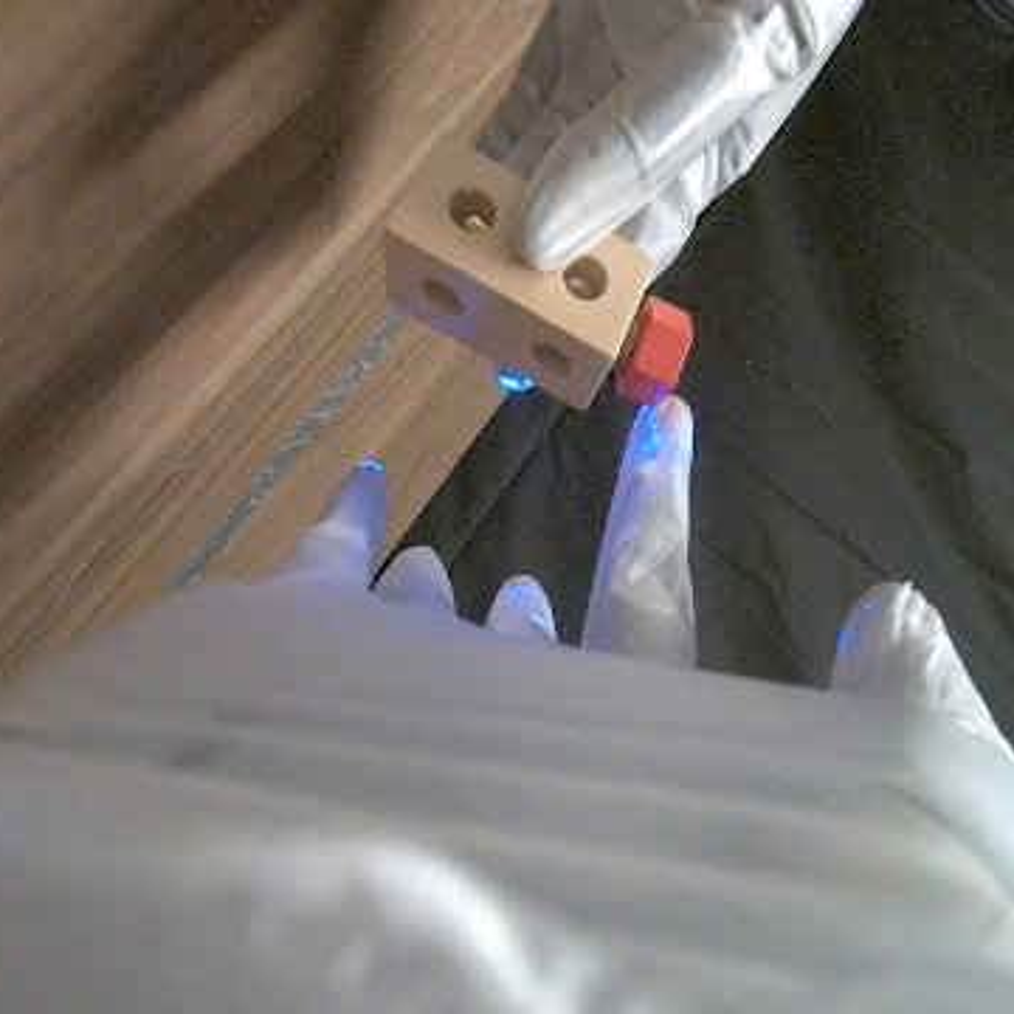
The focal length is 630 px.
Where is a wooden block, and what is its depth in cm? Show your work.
Location: (545, 319)
Opposite edges: (395, 203), (624, 342)
Size in the image = √((624 - 395)² + (342 - 203)²) = 268 px
Real size ≈ 5.8 cm
Depth = focal length · real size / size in the image = 630 · 5.8 / 268 = 13.6 cm
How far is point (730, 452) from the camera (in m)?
0.658
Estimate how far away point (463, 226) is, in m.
0.146
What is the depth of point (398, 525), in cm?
55.6
